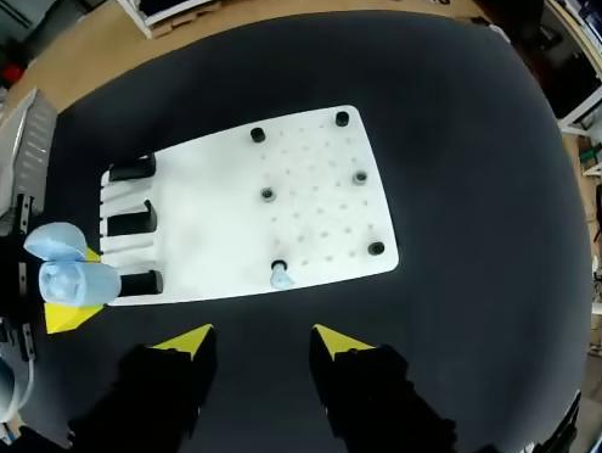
Need to know if point [79, 183] is further from the camera than point [355, 336]. Answer: yep
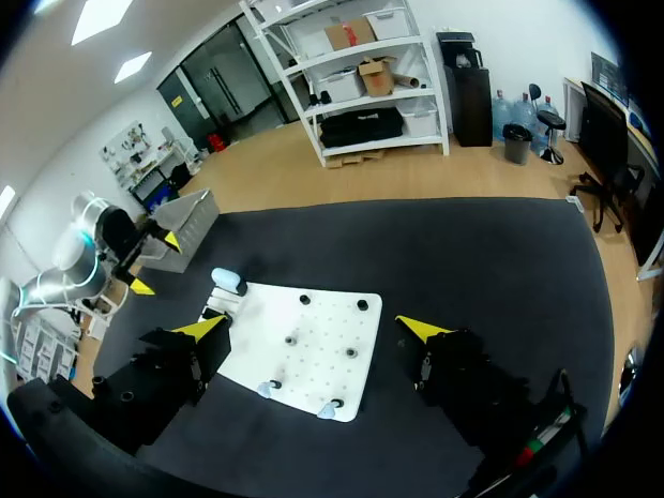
Need to know if point [246, 251] is further from the camera than point [310, 168]. Answer: nope
